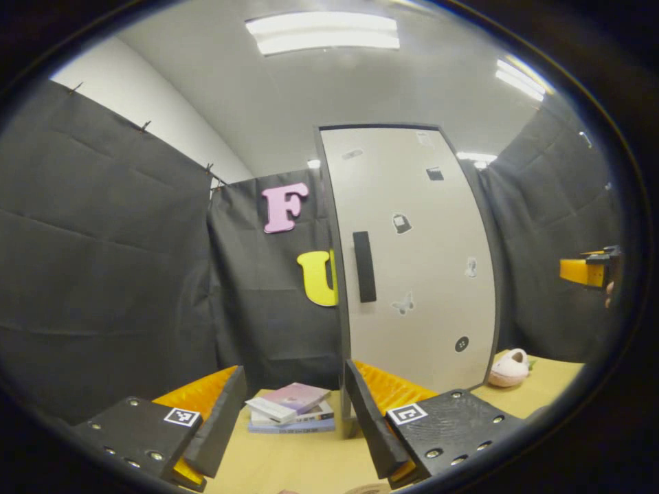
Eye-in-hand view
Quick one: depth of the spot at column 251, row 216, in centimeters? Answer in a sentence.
Measured from the camera, the spot at column 251, row 216 is 127.1 cm away.
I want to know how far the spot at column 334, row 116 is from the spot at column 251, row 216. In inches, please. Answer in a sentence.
A straight line from the spot at column 334, row 116 to the spot at column 251, row 216 would be 92.1 in long.
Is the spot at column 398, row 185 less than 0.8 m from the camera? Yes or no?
Yes
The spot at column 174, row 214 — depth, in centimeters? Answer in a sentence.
The camera is separated from the spot at column 174, row 214 by 95.8 cm.
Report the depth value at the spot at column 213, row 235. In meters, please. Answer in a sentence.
The spot at column 213, row 235 lies at roughly 1.179 m from the camera.
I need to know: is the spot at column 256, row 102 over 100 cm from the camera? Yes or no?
Yes
